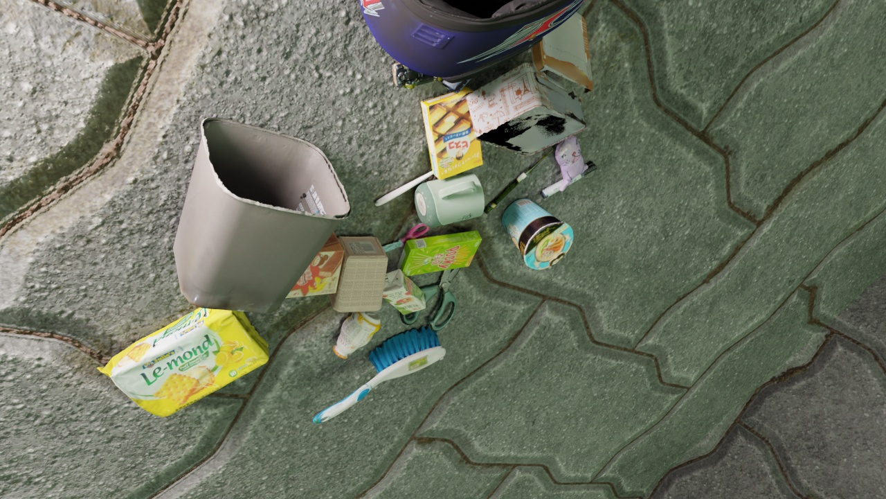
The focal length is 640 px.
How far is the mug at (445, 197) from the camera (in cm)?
112.4
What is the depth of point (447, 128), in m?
1.062
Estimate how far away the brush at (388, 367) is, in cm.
131.4
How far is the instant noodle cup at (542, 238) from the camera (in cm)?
126.0
